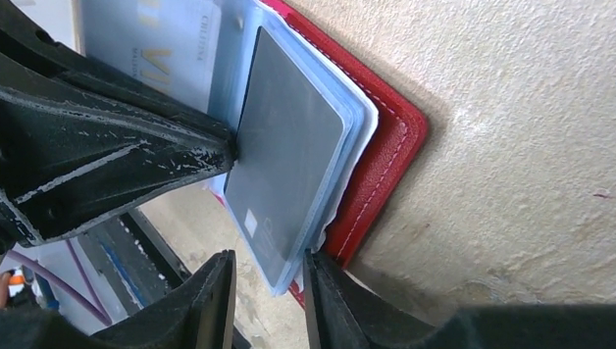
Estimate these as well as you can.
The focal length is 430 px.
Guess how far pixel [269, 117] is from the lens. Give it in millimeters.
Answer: 147 millimeters
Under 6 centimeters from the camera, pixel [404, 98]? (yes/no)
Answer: no
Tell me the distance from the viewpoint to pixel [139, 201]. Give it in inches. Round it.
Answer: 6 inches
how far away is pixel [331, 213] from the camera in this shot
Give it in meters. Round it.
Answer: 0.14 meters
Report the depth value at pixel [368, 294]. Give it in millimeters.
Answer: 96 millimeters
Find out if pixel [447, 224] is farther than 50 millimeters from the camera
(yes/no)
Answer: yes
